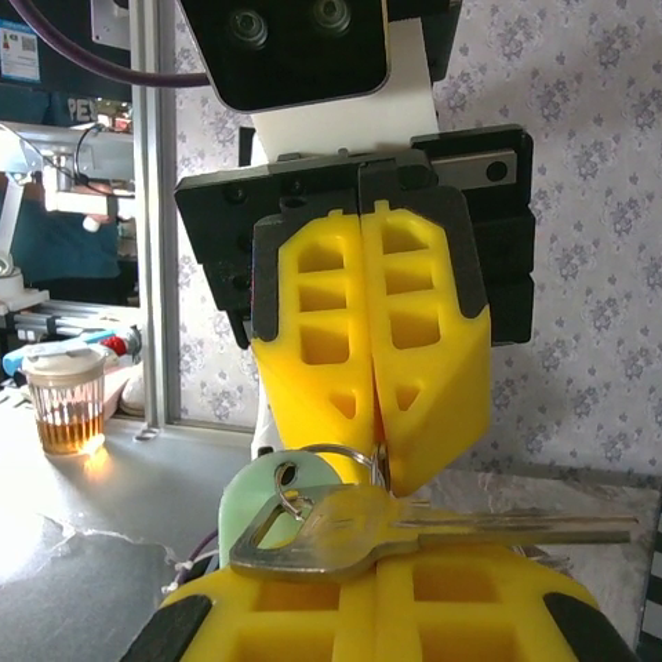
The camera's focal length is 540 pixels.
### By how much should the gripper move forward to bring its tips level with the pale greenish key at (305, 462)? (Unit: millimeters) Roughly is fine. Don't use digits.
twenty millimetres

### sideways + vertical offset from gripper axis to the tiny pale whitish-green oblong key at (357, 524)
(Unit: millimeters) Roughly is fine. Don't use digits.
three millimetres left / ten millimetres up

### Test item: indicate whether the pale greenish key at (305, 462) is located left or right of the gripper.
left

